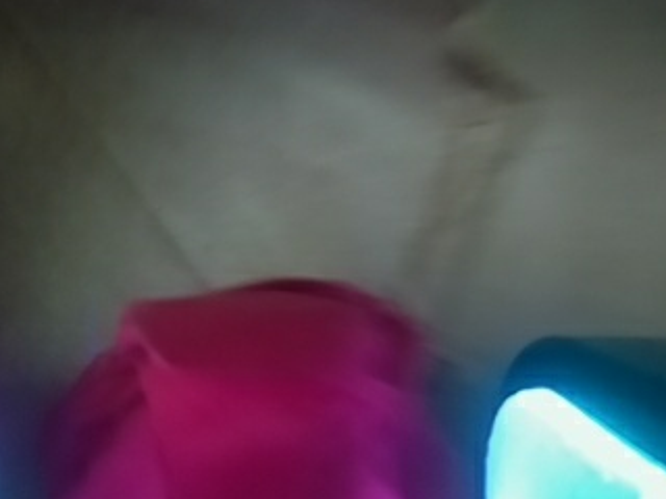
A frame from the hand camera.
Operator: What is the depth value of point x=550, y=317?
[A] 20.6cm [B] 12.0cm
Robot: [B]
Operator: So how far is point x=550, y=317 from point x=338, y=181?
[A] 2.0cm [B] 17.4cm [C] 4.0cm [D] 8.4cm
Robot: [C]
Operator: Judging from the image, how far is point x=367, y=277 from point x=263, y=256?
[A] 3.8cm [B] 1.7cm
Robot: [B]
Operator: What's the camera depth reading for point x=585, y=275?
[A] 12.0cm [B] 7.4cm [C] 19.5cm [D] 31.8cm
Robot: [A]
